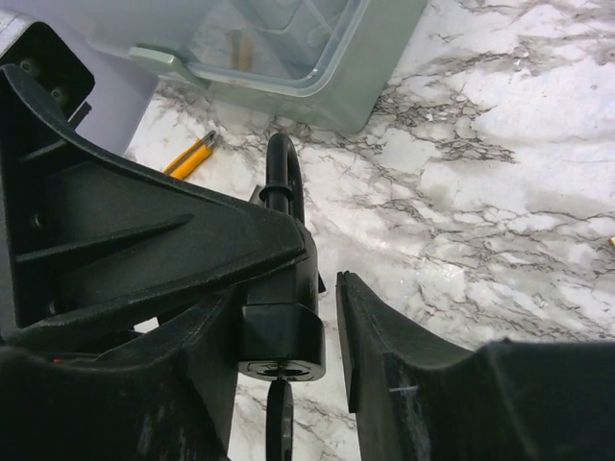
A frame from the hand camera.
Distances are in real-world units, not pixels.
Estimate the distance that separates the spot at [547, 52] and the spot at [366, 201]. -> roughly 20.4 cm
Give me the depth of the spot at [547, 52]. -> The depth is 32.6 cm.
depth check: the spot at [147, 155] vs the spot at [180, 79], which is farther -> That would be the spot at [147, 155].
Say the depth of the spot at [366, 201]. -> Maybe 37.8 cm.
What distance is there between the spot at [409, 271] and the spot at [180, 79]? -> Around 31.3 cm, point to point.
